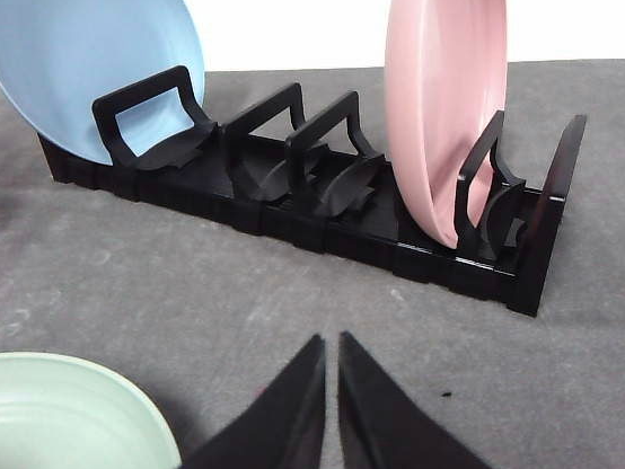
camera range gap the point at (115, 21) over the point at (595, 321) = 16.3 cm
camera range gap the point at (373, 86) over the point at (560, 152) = 33.8 cm
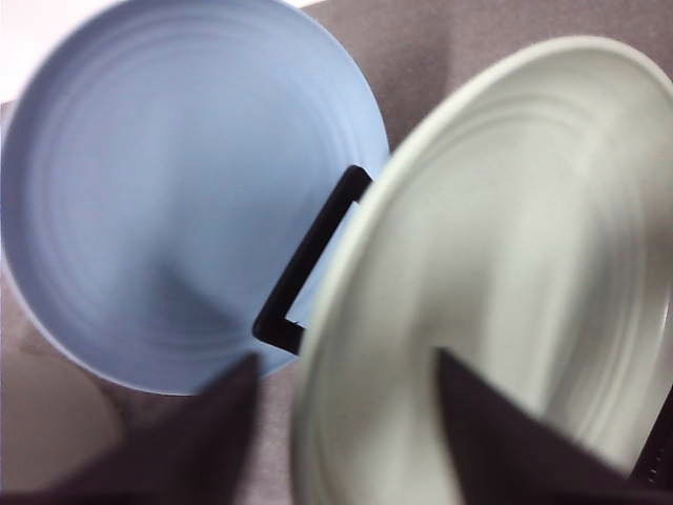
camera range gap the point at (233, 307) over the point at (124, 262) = 4.2 cm
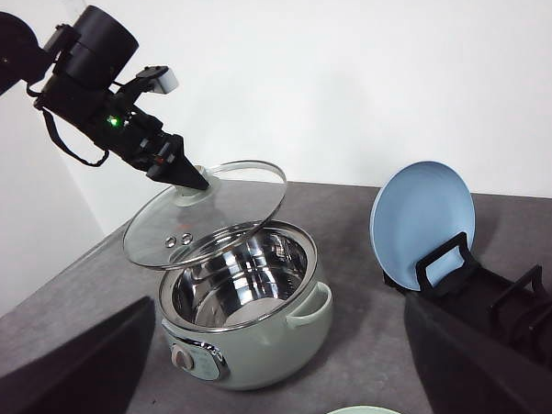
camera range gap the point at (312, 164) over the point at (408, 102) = 20.4 cm
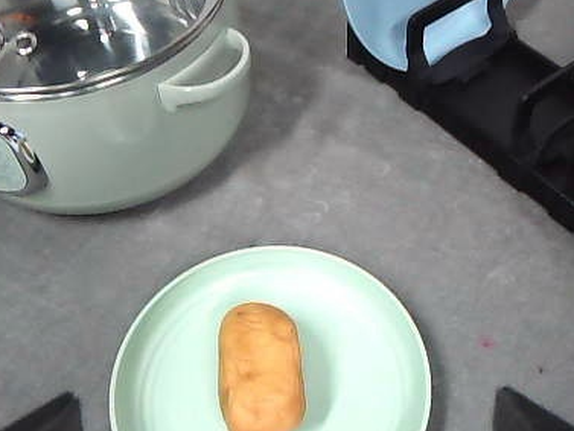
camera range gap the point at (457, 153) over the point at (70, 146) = 10.7 cm
